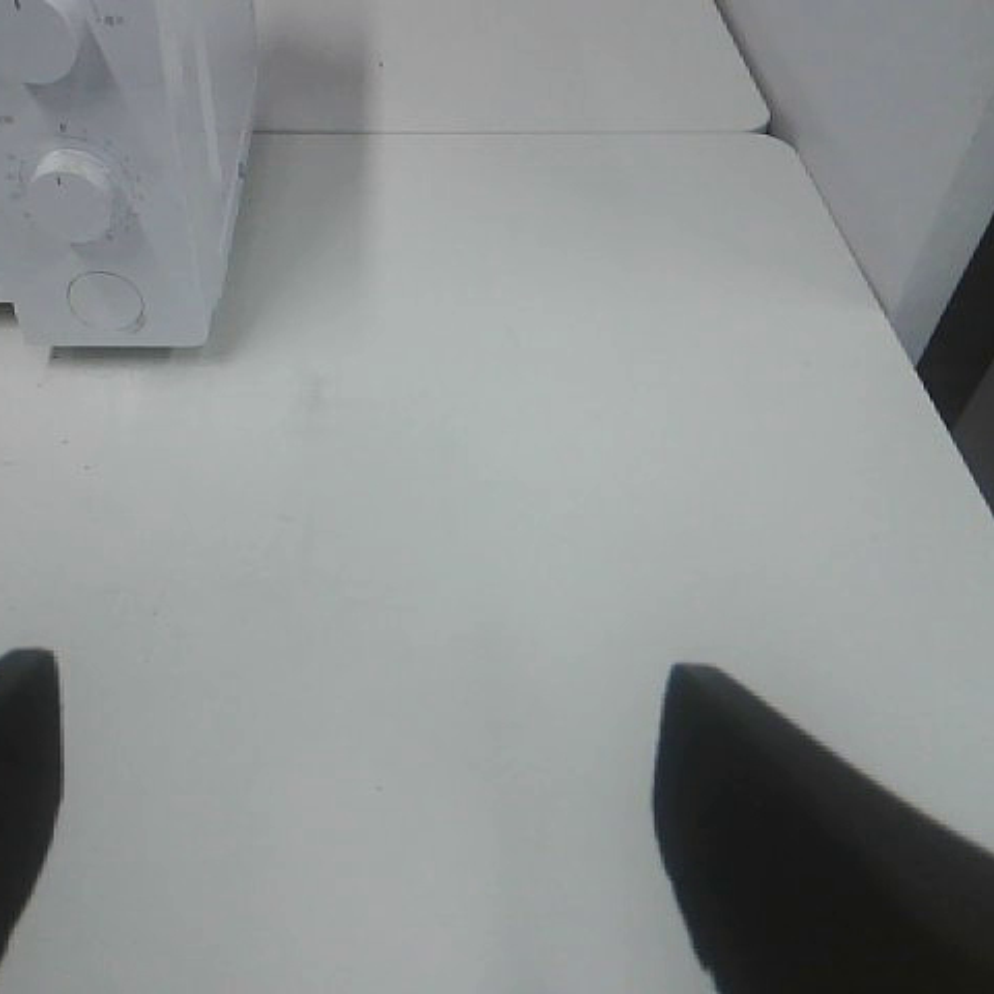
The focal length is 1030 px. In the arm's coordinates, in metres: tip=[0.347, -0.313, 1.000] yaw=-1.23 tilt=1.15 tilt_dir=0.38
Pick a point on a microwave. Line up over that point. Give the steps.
Microwave: pixel (121, 187)
Going straight down, the gripper lands: below the image
Offset right in the image ≈ -0.111 m
Offset up in the image ≈ 0.339 m
Image right, in the arm's axes = (cos(yaw), sin(yaw)) = (cos(-1.23), sin(-1.23)) = (0.334, -0.942)
Image up, in the arm's axes = (-sin(yaw), cos(yaw)) = (0.942, 0.334)
Move = offset right × image right + offset up × image up = -0.111 × (0.334, -0.942) + 0.339 × (0.942, 0.334) = (0.282, 0.218) m
Goal = tip + move = (0.347, -0.313) + (0.282, 0.218) = (0.629, -0.095) m
Distance to move = √(0.282² + 0.218²) = 0.356 m
Lined up before the move (within 0.02 m)? 0.356 ≥ 0.02, so no
